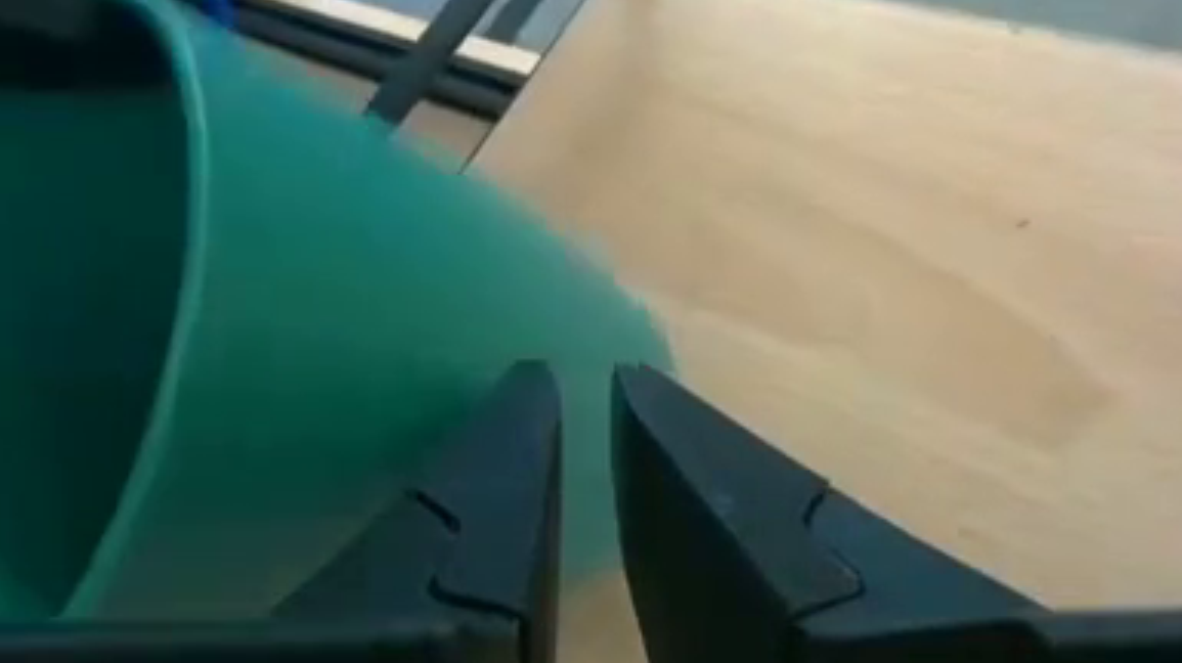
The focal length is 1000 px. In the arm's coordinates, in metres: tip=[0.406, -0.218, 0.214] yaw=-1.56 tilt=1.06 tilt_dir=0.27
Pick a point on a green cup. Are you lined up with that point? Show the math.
Green cup: at (204, 299)
Spot straight below the gripper: (764, 594)
Error right in the image ≈ -0.021 m
Error up in the image ≈ -0.005 m (measured in the arm's xy plane; from this camera angle, the point appears above the landing spot)
Image right, in the arm's axes = (cos(yaw), sin(yaw)) = (cos(-1.56), sin(-1.56)) = (0.011, -1.000)
Image up, in the arm's axes = (-sin(yaw), cos(yaw)) = (1.000, 0.011)
Move = error right * image right + error up * image up = -0.021 * (0.011, -1.000) + (-0.005) * (1.000, 0.011) = (-0.005, 0.021) m
Target = tip + move = (0.406, -0.218) + (-0.005, 0.021) = (0.401, -0.197) m
Distance to move = sqrt((-0.005)^2 + 0.021^2) = 0.022 m
Lined up (within 0.02 m)? 0.022 >= 0.02, so no
